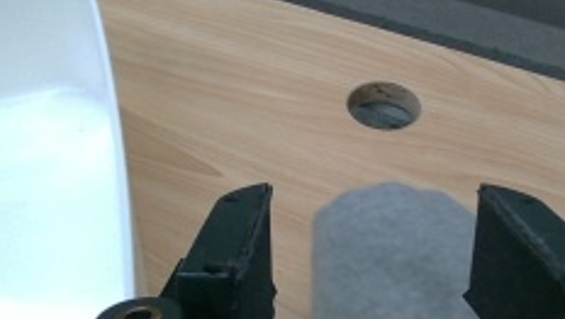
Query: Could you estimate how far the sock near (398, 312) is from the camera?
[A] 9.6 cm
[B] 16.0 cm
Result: B
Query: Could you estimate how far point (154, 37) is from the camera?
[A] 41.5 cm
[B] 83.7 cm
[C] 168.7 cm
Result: A
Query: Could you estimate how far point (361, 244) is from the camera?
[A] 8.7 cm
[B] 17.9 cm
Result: B
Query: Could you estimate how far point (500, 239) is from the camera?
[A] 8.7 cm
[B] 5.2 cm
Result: A
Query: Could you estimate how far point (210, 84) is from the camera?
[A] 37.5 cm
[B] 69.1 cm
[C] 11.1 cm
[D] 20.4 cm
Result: A
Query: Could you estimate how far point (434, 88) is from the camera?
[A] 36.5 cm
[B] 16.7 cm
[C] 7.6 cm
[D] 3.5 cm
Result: A
